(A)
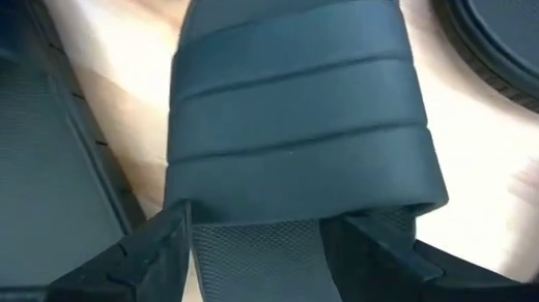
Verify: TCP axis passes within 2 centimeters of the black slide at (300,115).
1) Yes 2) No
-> 2
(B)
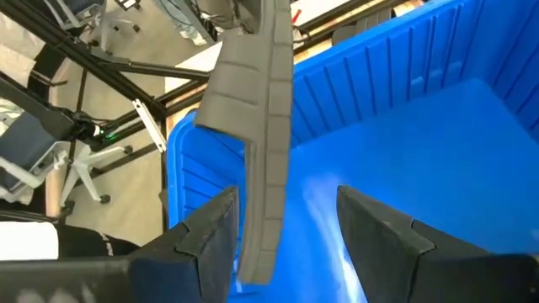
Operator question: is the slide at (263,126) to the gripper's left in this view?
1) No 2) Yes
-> 2
